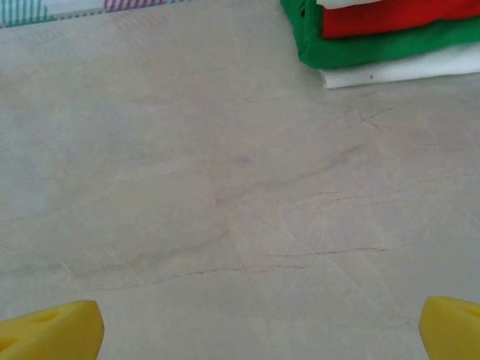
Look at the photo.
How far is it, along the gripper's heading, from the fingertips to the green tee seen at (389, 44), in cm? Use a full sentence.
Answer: Counting only the direction the gripper points, the green tee seen at (389, 44) is ahead of the jaw tips by 15.6 cm.
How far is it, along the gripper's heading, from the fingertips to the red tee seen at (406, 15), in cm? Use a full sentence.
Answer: Counting only the direction the gripper points, the red tee seen at (406, 15) is ahead of the jaw tips by 15.0 cm.
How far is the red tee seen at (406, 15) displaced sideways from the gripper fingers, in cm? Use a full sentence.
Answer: Seen from the wrist camera, the red tee seen at (406, 15) is offset from the fingertips by 8.8 cm right.
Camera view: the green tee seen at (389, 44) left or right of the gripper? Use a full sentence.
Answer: Relative to my fingers, the green tee seen at (389, 44) is on my right.
